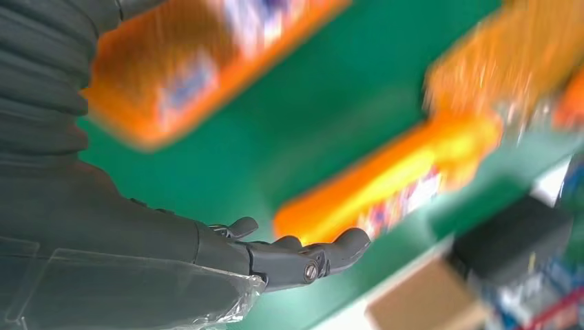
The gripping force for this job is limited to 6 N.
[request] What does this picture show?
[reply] A dark robotic hand reaches over a green surface with blurry orange items on it, and there are black and brown box-like objects off to the side.
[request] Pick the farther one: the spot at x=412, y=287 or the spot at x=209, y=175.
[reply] The spot at x=412, y=287 is farther.
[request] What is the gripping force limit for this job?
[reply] The gripping force limit is 6 N.
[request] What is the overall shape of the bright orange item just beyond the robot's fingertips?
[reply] It is long and narrow.
